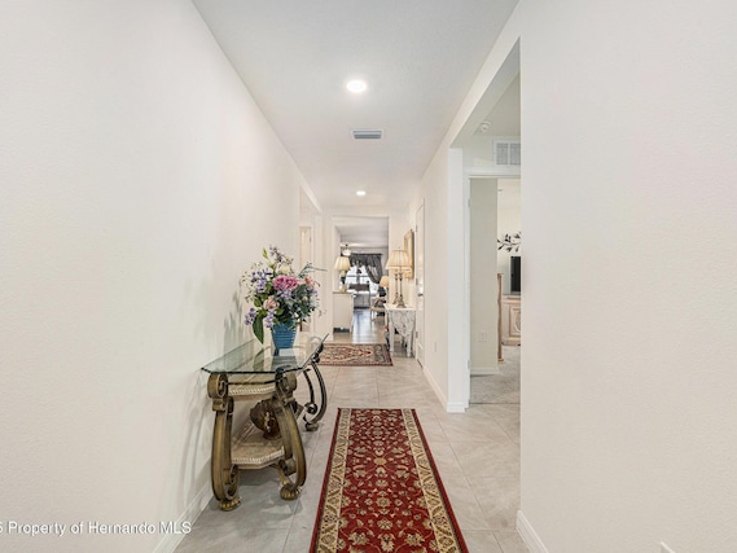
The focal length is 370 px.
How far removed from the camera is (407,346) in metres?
5.90

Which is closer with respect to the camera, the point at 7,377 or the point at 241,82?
the point at 7,377

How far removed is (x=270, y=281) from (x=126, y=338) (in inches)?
41.3

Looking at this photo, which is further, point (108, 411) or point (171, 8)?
point (171, 8)

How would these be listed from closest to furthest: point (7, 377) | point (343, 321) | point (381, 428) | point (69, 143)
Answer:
point (7, 377) < point (69, 143) < point (381, 428) < point (343, 321)

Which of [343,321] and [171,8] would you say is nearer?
[171,8]

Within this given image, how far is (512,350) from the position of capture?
6488 mm

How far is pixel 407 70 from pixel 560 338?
1.89m

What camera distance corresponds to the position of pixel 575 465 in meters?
1.28

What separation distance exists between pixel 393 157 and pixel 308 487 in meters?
3.25

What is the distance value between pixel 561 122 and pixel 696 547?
1306 millimetres

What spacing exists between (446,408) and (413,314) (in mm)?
2357

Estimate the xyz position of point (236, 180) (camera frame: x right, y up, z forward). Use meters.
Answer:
(-0.87, 0.63, 2.46)

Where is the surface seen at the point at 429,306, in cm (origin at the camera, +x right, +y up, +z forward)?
(73, -36, 449)

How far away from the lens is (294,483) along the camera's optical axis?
2090mm

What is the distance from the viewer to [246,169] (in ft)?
8.73

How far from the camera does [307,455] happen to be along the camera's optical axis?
101 inches

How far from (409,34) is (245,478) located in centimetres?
272

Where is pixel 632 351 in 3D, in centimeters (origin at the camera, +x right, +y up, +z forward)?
(71, -20, 100)

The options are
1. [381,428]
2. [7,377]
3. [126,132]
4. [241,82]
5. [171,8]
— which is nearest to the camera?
[7,377]

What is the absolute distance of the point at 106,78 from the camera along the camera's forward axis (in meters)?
1.21

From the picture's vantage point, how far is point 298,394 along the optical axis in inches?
153

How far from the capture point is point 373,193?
19.3ft
